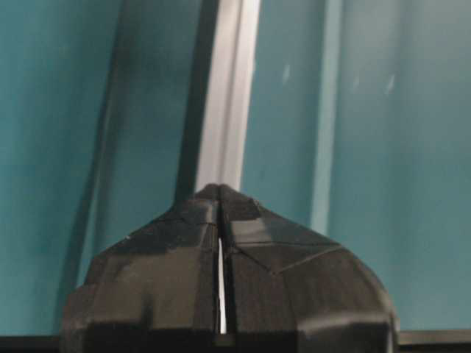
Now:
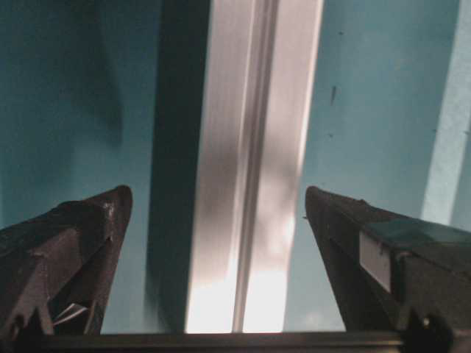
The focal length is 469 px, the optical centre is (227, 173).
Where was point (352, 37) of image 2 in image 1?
[271, 139]
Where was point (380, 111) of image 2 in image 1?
[286, 172]
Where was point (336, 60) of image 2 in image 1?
[265, 149]
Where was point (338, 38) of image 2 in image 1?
[265, 139]
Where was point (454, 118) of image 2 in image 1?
[321, 176]
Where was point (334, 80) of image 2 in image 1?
[264, 157]
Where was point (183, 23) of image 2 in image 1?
[196, 131]
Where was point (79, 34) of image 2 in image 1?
[148, 134]
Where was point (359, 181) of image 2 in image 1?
[278, 205]
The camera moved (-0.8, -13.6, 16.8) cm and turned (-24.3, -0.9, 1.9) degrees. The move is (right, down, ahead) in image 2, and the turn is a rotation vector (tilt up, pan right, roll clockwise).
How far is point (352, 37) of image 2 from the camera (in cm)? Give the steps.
In image 1: (271, 139)
Lens distortion: small
Corrected for the turn = (271, 139) rotated by (24.3, 0.9, -1.9) degrees = (280, -83)
Disparity in y = -83 - 37 = -120 px
Pixels from centre = -83 - 173 = -256 px
Depth = (focal length * move down - pixels from centre * move ahead) / disparity = (469 * (-13.6) - (-256) * 16.8) / (-120) = (-6378.4 - (-4300.8)) / (-120) = -2077.6 / (-120) = 17.3 cm
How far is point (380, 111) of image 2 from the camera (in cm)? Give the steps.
In image 1: (286, 172)
Lens distortion: small
Corrected for the turn = (286, 172) rotated by (24.3, 0.9, -1.9) degrees = (296, -43)
Disparity in y = -43 - 111 = -154 px
Pixels from centre = -43 - 173 = -216 px
Depth = (focal length * move down - pixels from centre * move ahead) / disparity = (469 * (-13.6) - (-216) * 16.8) / (-154) = (-6378.4 - (-3628.8)) / (-154) = -2749.6 / (-154) = 17.9 cm
